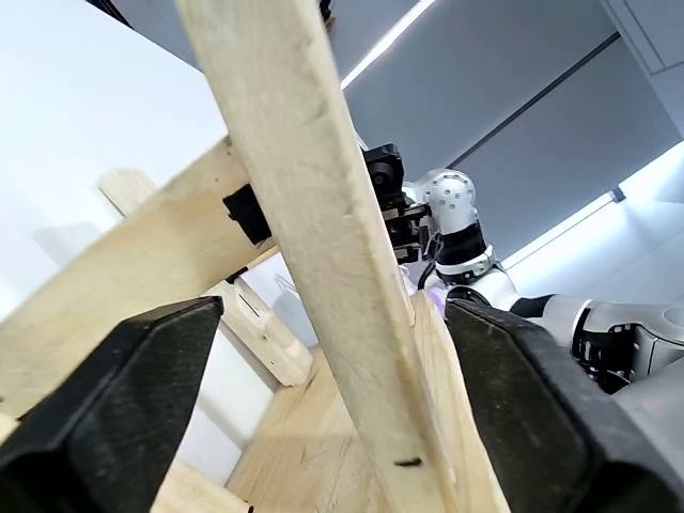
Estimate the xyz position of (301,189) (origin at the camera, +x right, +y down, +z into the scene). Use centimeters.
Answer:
(-1.0, -2.1, 7.6)

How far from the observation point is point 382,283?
79 mm

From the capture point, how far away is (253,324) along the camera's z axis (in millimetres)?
268

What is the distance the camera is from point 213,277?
0.402 ft

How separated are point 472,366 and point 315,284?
45 millimetres

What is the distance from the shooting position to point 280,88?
0.068 metres

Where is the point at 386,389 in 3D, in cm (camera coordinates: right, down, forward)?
(1.2, 3.0, 8.8)

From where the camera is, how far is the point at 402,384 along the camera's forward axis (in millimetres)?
87

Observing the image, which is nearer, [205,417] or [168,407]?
[168,407]

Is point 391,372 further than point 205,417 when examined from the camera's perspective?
No

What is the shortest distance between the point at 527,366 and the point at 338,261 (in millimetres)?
45

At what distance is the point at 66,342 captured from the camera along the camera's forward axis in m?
0.119

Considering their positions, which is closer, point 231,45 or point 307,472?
point 231,45

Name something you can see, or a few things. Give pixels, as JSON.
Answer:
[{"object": "ceiling light strip", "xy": [388, 41]}]

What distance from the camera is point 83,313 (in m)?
0.120

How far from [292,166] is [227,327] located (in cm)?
22.8

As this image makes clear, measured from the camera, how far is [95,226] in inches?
9.02

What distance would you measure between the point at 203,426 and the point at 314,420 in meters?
0.071
